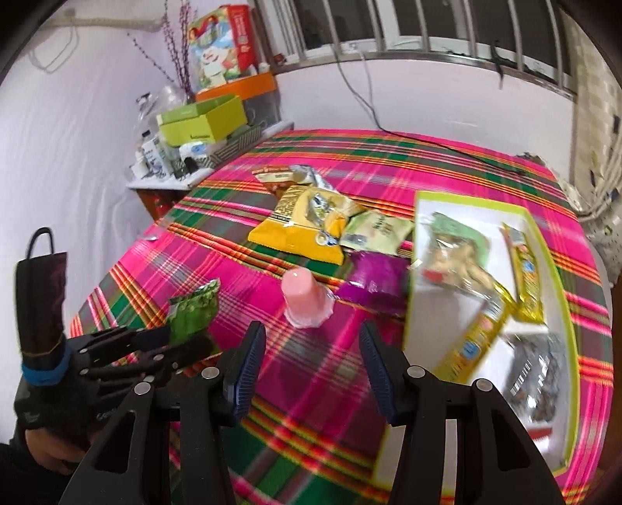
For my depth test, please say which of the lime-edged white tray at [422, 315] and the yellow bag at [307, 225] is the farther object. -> the yellow bag
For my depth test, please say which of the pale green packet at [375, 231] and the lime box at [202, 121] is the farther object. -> the lime box
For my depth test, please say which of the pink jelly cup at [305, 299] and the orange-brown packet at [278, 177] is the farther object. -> the orange-brown packet
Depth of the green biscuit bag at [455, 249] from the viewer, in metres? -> roughly 0.170 m
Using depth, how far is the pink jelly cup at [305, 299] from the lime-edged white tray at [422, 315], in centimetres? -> roughly 9.7 cm
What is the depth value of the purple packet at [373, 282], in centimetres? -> roughly 18.4 cm
